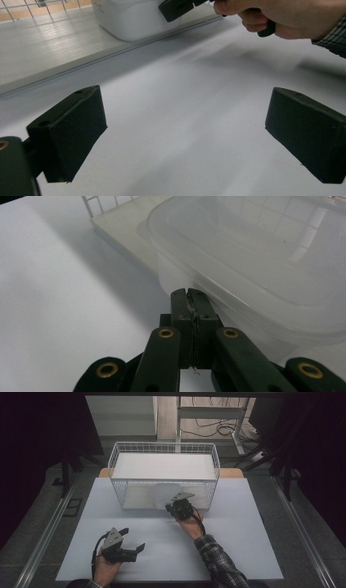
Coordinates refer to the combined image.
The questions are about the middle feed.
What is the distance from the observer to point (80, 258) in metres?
0.214

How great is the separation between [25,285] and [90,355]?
0.118 meters

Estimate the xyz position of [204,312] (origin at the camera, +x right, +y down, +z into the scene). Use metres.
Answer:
(0.014, 0.008, 0.082)

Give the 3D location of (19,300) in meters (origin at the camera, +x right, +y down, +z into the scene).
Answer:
(-0.155, 0.006, 0.182)

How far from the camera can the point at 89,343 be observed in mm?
154

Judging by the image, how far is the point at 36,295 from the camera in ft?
0.608

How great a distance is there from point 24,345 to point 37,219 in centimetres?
20.2

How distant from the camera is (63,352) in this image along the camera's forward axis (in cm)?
15.0

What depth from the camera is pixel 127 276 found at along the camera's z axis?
19.5 centimetres

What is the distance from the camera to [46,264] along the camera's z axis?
8.29 inches

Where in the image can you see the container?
[266, 256]

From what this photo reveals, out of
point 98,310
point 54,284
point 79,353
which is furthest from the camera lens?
point 54,284

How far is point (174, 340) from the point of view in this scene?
68 mm

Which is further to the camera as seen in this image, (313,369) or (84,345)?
(84,345)

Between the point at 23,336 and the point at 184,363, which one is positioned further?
the point at 23,336

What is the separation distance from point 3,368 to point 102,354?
78 millimetres

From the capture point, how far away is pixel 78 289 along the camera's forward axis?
187 mm

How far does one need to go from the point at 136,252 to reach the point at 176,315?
0.132 meters
